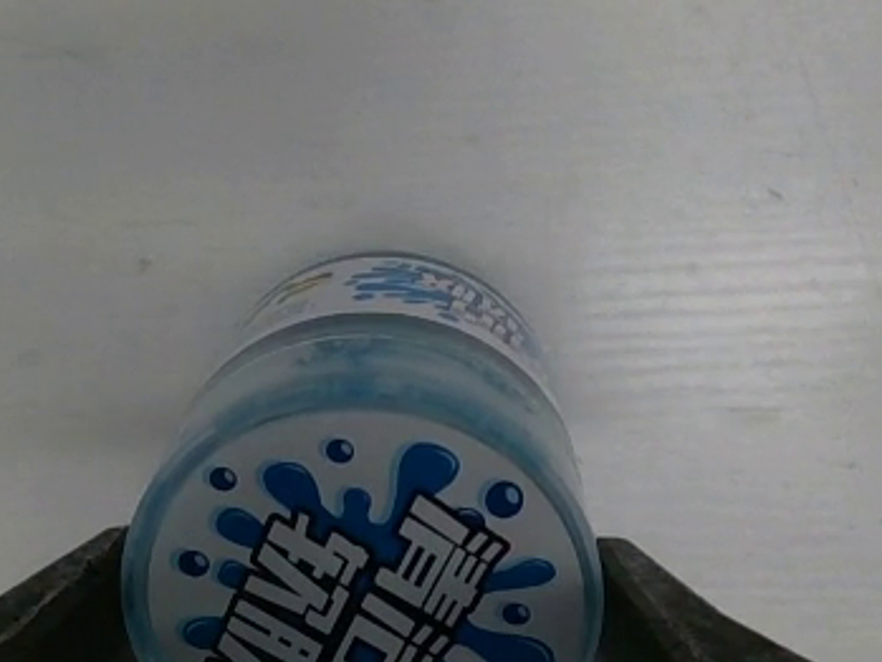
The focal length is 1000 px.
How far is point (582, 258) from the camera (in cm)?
19.1
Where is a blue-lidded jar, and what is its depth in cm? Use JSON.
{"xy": [362, 572], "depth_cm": 12.8}
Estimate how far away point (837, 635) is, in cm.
22.3
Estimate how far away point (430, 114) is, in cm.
18.1
